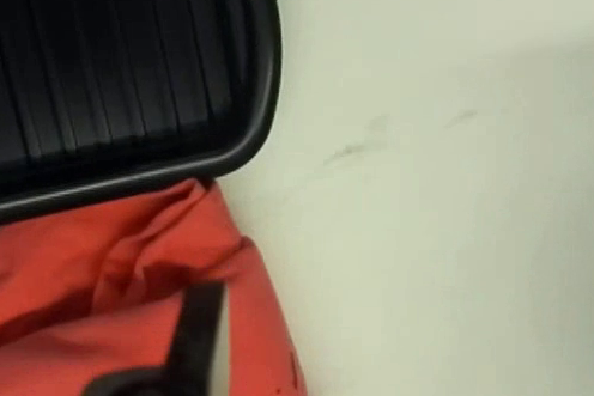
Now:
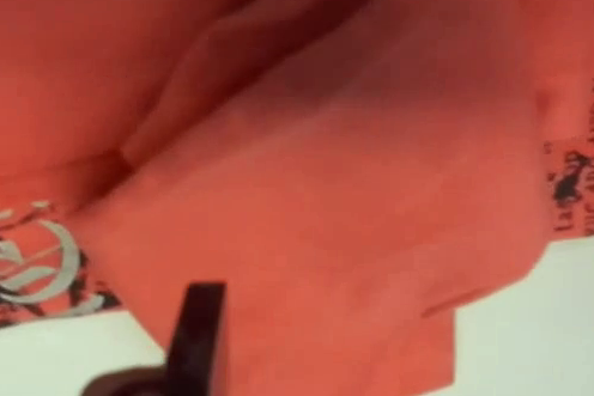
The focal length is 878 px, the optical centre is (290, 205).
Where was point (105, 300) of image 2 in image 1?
out of view
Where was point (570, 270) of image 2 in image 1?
[488, 390]
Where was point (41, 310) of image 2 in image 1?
out of view
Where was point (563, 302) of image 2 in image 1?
out of view
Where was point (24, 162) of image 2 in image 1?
hidden
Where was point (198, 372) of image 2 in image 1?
on the gripper
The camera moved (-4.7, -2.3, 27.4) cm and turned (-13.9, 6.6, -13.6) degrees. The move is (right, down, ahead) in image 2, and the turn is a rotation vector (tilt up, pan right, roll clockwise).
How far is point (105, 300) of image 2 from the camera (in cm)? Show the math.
Same point in image 1: out of view, so can't triangulate
Depth by eye ~ 23.6 cm
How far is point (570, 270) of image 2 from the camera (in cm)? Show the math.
Same point in image 1: (488, 390)
Lens distortion: small
With the camera's turn undone = (488, 390) rotated by (13.9, -6.6, 13.6) degrees = (359, 202)
Disparity in x = 359 - 570 = -211 px
Pixels from centre = 359 - 290 = 69 px
Depth = (focal length * move right - pixels from centre * move ahead) / disparity = (878 * (-4.7) - 69 * 27.4) / (-211) = (-4126.6 - 1890.6) / (-211) = -6017.2 / (-211) = 28.5 cm
